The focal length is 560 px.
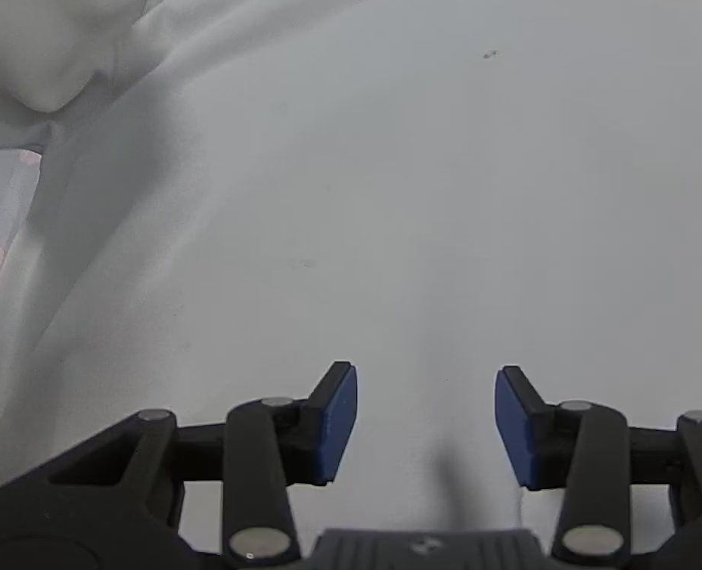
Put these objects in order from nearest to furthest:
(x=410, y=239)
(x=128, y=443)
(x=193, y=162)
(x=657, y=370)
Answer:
(x=128, y=443)
(x=657, y=370)
(x=410, y=239)
(x=193, y=162)

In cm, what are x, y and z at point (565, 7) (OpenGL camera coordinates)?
(11.8, 15.8, -27.6)

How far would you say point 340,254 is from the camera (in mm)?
270

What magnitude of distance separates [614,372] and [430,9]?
237 mm

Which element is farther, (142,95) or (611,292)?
(142,95)

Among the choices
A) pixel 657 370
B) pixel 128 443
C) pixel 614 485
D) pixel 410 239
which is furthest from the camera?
pixel 410 239

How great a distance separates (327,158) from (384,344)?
0.107 metres

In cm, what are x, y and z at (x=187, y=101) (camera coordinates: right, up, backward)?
(-11.1, 11.9, -35.2)

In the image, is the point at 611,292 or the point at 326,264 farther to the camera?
the point at 326,264

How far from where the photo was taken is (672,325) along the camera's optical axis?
20.0cm

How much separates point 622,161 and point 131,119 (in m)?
0.326

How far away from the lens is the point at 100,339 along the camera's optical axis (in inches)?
12.26

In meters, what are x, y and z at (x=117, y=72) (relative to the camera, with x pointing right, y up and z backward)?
(-0.187, 0.160, -0.392)

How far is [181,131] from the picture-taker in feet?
1.131

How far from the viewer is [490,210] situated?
0.250 m

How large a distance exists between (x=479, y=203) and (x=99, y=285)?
23.2 centimetres

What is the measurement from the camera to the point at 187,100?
0.353 metres

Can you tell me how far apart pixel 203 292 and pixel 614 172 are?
21.3 cm

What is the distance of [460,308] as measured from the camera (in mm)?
240

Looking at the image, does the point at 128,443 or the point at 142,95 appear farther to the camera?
the point at 142,95

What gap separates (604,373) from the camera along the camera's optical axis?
20.5cm

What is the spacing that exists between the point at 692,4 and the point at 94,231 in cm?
39.6

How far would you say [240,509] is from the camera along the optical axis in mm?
68
